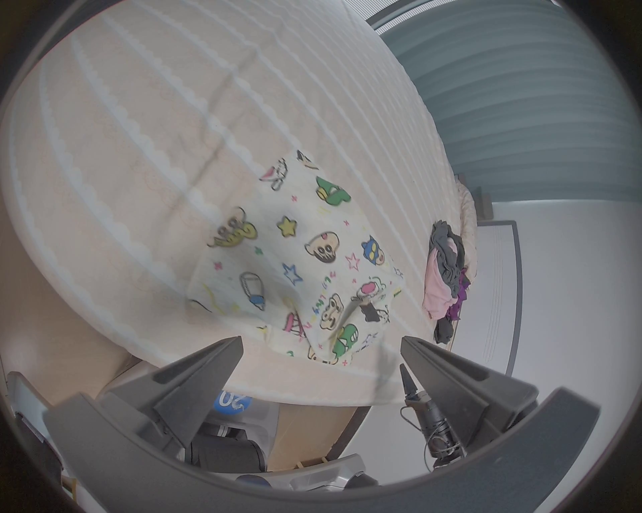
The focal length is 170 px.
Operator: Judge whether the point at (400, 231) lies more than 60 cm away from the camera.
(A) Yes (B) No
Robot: (B) No
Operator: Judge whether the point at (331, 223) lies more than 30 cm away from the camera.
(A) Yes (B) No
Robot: (B) No
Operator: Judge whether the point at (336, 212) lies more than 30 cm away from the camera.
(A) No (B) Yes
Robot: (A) No
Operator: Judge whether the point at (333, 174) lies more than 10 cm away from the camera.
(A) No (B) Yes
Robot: (B) Yes
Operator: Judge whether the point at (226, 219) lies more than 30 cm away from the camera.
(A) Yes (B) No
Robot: (B) No
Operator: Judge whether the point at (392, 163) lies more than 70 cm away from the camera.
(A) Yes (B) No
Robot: (B) No
